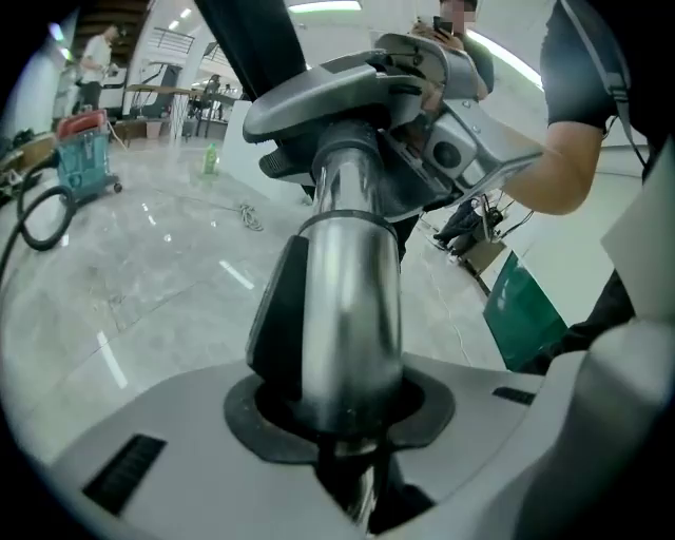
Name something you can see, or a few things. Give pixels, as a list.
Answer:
- nozzle [338, 90]
- wand [343, 306]
- blue machine [84, 158]

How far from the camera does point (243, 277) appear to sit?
1.481 ft

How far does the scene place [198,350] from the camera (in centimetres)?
26.0

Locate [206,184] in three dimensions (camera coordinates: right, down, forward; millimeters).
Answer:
(-804, -521, 744)

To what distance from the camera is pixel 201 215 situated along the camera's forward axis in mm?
549

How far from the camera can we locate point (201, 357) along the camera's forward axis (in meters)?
0.26

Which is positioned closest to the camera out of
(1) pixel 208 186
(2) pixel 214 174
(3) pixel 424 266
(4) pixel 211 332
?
(4) pixel 211 332

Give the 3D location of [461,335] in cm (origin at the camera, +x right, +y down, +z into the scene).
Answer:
(74.5, 40.4, 78.3)

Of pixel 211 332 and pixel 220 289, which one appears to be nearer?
pixel 211 332

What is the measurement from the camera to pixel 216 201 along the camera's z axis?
66.6 cm

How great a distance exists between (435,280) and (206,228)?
1.55m

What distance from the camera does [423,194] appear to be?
121mm

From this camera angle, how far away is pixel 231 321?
0.35 meters

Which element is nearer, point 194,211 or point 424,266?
point 194,211

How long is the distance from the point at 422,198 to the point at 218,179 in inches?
49.66

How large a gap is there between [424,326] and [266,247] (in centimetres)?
79.8

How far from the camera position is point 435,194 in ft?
0.39

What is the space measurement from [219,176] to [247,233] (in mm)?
737
